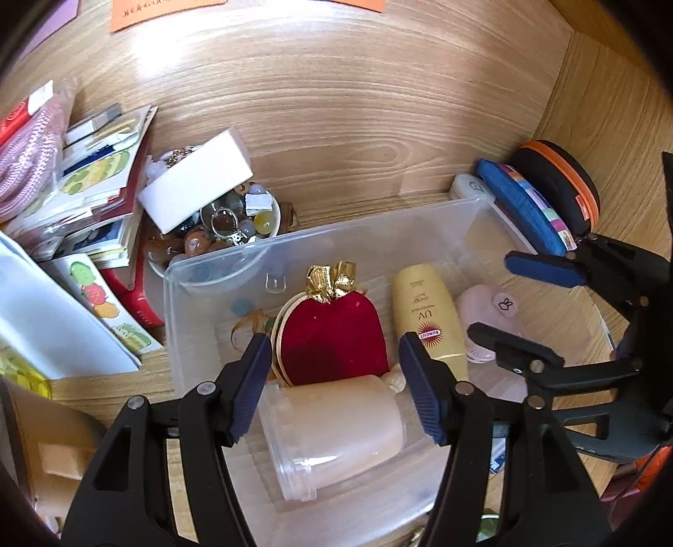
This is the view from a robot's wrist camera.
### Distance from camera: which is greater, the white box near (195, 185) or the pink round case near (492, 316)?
the pink round case

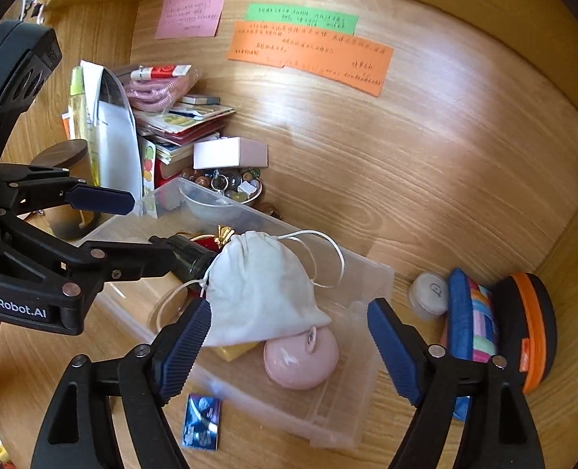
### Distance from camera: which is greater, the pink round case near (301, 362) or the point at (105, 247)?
the pink round case near (301, 362)

